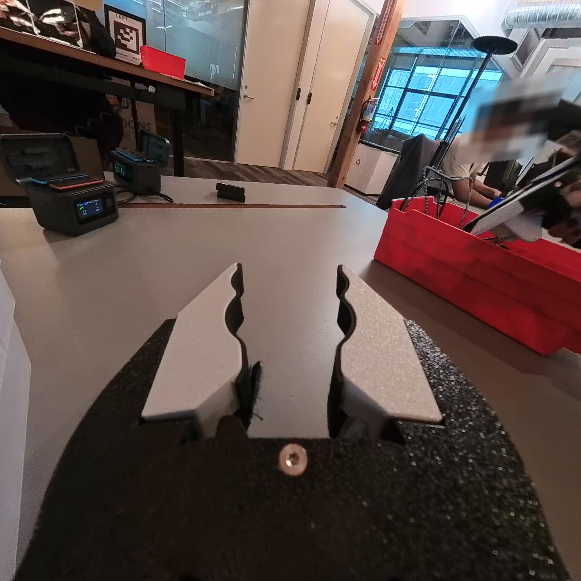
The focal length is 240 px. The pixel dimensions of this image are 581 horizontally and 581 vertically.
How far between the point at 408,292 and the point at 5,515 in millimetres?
416

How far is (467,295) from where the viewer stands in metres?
0.35

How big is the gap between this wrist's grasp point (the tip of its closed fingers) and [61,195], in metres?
0.28

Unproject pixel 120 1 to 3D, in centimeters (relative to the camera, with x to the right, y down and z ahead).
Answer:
(-166.2, -283.6, 238.8)

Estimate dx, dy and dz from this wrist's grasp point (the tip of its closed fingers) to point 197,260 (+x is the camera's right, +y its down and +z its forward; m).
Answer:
(-0.117, -0.023, 0.154)

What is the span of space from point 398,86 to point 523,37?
1.99 metres

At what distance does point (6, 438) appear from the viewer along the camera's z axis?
0.11m

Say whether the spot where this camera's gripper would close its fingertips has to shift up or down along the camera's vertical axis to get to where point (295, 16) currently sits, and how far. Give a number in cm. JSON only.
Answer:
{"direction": "up", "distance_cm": 367.0}

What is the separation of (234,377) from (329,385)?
0.15m

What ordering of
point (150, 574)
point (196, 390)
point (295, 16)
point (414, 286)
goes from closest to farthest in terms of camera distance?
point (150, 574), point (196, 390), point (414, 286), point (295, 16)

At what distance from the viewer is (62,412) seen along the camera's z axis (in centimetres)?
14.6

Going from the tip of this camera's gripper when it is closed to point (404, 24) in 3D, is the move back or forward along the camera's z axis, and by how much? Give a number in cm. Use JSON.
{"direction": "forward", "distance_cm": 377.8}

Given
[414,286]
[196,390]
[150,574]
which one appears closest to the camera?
[150,574]

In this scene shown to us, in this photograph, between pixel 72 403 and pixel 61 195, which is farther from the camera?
pixel 61 195

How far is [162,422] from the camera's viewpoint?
0.06 meters

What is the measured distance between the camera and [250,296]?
0.902 ft

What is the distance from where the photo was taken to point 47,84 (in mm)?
1207

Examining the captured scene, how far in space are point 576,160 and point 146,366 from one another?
465 millimetres

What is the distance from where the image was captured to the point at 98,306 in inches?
8.40

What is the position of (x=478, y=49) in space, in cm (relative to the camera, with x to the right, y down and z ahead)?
(201.9, -258.8, 262.1)

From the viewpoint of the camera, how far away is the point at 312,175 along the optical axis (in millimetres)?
4688

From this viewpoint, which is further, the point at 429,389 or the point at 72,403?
the point at 72,403

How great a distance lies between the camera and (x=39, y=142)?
0.868ft

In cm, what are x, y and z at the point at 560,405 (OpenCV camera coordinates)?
(27.9, 11.9, 25.2)

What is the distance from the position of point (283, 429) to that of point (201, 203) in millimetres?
418

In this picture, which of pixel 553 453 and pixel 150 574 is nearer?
pixel 150 574

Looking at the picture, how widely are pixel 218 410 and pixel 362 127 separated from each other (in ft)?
13.07
